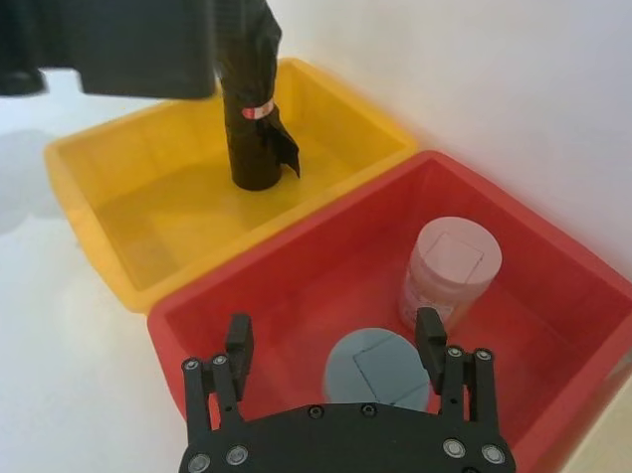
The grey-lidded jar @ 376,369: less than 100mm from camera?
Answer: nope
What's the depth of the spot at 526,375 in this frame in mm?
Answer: Roughly 261mm.
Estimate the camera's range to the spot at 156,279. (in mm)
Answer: 311mm from the camera.
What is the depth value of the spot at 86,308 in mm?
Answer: Around 294mm.
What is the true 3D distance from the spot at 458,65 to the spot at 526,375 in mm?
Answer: 222mm or so.
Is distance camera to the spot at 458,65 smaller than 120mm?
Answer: nope
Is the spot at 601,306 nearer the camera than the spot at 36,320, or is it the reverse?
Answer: The spot at 601,306, it seems.
